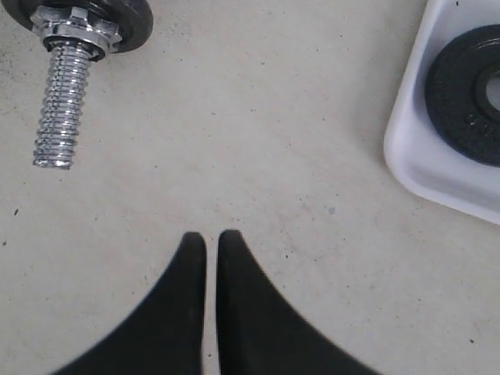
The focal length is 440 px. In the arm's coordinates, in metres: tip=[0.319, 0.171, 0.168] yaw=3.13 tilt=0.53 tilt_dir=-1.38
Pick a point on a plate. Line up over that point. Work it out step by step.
Plate: pixel (470, 94)
Spot straight below the gripper: (237, 235)
Error right in the picture ≈ 0.147 m
Error up in the picture ≈ 0.092 m
Picture right, in the arm's axes = (cos(yaw), sin(yaw)) = (cos(3.13), sin(3.13)) = (-1.000, 0.012)
Picture up, in the arm's axes = (-sin(yaw), cos(yaw)) = (-0.012, -1.000)
Move = error right × picture right + error up × picture up = 0.147 × (-1.000, 0.012) + 0.092 × (-0.012, -1.000) = (-0.148, -0.090) m
Goal = tip + move = (0.319, 0.171) + (-0.148, -0.090) = (0.171, 0.081) m
Distance to move = √((-0.148)² + (-0.090)²) = 0.173 m
Lined up before the move (within 0.02 m)? 0.173 ≥ 0.02, so no
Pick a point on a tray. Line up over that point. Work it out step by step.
Tray: pixel (415, 155)
Spot straight below the gripper: (237, 235)
Error right in the picture ≈ 0.116 m
Error up in the picture ≈ 0.054 m
Picture right, in the arm's axes = (cos(yaw), sin(yaw)) = (cos(3.13), sin(3.13)) = (-1.000, 0.012)
Picture up, in the arm's axes = (-sin(yaw), cos(yaw)) = (-0.012, -1.000)
Move = error right × picture right + error up × picture up = 0.116 × (-1.000, 0.012) + 0.054 × (-0.012, -1.000) = (-0.117, -0.053) m
Goal = tip + move = (0.319, 0.171) + (-0.117, -0.053) = (0.202, 0.118) m
Distance to move = √((-0.117)² + (-0.053)²) = 0.128 m
Lined up before the move (within 0.02 m)? 0.128 ≥ 0.02, so no
